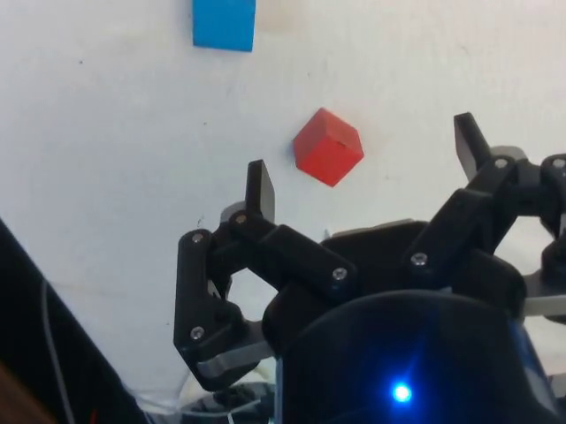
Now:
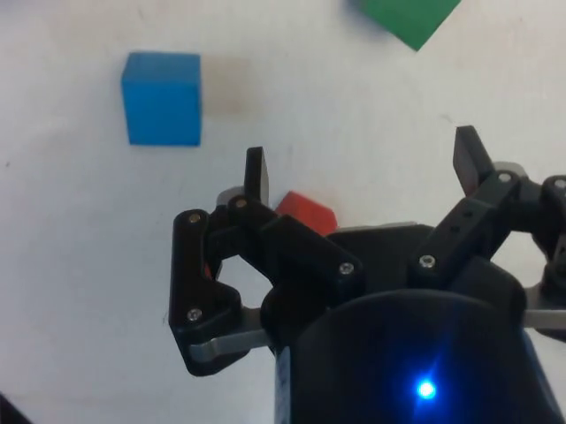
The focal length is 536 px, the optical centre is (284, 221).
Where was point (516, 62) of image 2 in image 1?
[531, 1]
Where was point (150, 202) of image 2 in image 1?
[199, 108]
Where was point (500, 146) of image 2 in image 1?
[511, 80]
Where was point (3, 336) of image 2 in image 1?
[56, 225]
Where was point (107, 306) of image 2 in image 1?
[150, 204]
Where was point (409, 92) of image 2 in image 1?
[435, 21]
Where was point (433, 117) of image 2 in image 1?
[454, 47]
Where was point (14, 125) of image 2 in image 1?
[91, 24]
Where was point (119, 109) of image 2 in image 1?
[183, 17]
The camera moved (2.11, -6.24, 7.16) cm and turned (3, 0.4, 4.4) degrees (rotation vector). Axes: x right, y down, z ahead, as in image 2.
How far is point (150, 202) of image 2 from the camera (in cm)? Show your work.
Same point in image 1: (199, 108)
Lens distortion: small
Corrected for the turn = (199, 108) rotated by (-3, -0.4, -4.4) degrees = (189, 144)
Shift in y = 144 − 202 = -58 px
Pixels from centre = 144 − 221 = -77 px
Depth = (focal length × move down − pixels from centre × move ahead) ÷ shift = (536 × (-6.24) − (-77) × 7.16) ÷ (-58) = (-3344.64 − (-551.32)) ÷ (-58) = -2793.32 ÷ (-58) = 48.2 cm
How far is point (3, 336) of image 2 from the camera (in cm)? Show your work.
Same point in image 1: (56, 225)
Lens distortion: small
Corrected for the turn = (56, 225) rotated by (-3, -0.4, -4.4) degrees = (53, 271)
Shift in y = 271 − 336 = -65 px
Pixels from centre = 271 − 221 = 50 px
Depth = (focal length × move down − pixels from centre × move ahead) ÷ shift = (536 × (-6.24) − 50 × 7.16) ÷ (-65) = (-3344.64 − 358) ÷ (-65) = -3702.64 ÷ (-65) = 57.0 cm
